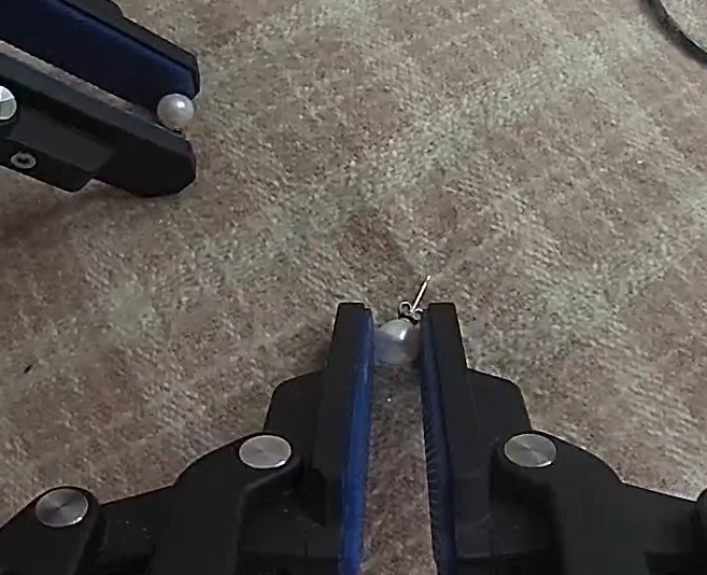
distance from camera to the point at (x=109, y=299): 0.134 m
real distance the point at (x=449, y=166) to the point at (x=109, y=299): 0.078 m
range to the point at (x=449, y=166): 0.141 m
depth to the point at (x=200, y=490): 0.077 m
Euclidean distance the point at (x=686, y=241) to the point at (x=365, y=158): 0.074 m
